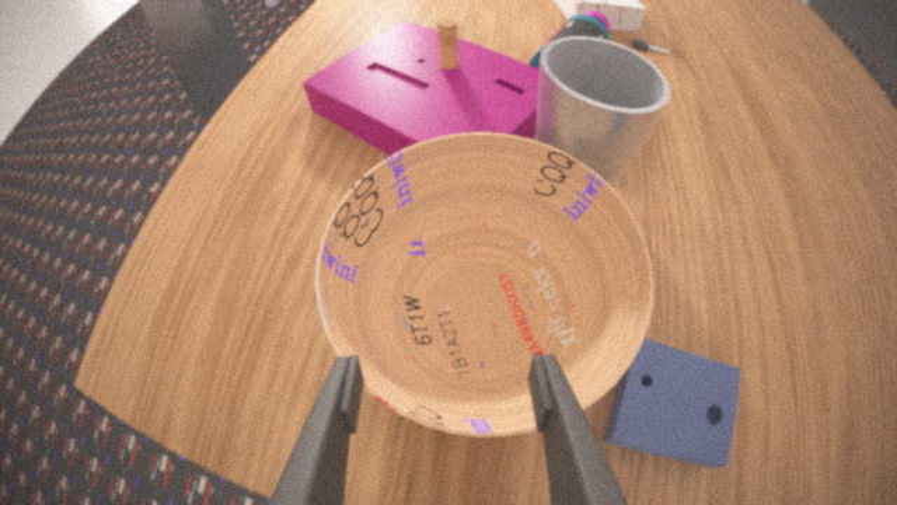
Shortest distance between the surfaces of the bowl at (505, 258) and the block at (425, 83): 1.3 centimetres
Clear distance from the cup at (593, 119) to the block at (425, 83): 1.6 centimetres
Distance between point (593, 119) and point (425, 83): 14.1 centimetres
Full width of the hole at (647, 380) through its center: 0.7 centimetres
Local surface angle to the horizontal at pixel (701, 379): 0 deg
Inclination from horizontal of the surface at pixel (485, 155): 77 deg
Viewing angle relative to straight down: 30 deg
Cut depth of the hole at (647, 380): 1.0 centimetres
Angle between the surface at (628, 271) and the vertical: 15 deg
